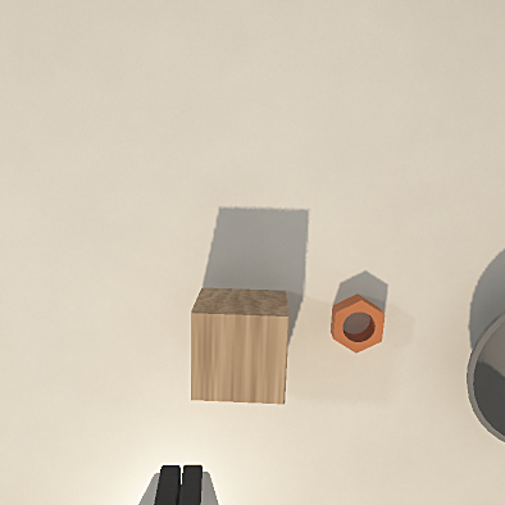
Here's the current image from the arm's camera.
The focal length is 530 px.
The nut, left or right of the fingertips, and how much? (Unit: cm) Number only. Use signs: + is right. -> 8.8
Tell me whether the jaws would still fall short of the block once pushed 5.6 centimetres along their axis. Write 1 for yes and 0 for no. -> 1
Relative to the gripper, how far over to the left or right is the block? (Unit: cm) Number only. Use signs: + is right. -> 2.0
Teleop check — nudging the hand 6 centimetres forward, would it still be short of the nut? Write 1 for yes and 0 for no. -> 1
